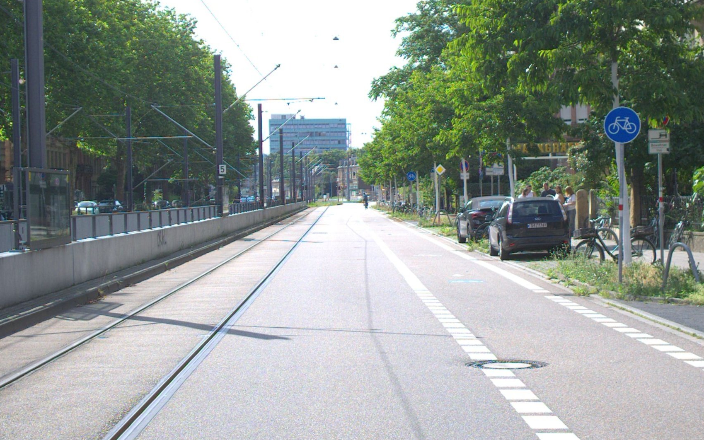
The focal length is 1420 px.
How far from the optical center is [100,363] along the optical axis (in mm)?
13131

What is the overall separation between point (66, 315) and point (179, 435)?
1013 centimetres

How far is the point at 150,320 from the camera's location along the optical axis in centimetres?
1818

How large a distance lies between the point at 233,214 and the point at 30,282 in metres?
34.0

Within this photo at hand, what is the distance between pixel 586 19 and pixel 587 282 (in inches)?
180

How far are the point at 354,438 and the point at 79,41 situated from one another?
69.2 meters

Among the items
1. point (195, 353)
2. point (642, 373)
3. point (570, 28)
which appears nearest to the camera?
point (642, 373)

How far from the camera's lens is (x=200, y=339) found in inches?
616

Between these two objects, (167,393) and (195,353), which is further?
(195,353)

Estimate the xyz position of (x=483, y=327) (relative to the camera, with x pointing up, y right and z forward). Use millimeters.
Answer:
(-1291, 1592, 17143)

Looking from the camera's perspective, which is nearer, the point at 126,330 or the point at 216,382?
the point at 216,382

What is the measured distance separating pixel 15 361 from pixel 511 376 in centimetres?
480

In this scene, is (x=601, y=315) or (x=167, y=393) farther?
(x=601, y=315)

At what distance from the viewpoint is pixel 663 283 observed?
22.1 metres

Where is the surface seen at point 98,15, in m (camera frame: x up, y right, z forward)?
(11.04, -13.78, 77.05)

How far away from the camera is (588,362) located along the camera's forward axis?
531 inches

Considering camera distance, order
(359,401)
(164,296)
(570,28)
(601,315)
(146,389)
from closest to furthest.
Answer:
(359,401)
(146,389)
(601,315)
(164,296)
(570,28)

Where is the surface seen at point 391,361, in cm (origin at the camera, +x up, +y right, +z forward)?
(-133, 38, 1349)

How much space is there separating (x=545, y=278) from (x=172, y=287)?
7.04 m

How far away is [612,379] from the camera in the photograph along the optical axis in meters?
12.2

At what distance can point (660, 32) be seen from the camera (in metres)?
26.0

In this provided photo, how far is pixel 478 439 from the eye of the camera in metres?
9.21

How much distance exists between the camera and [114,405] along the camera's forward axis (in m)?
10.6
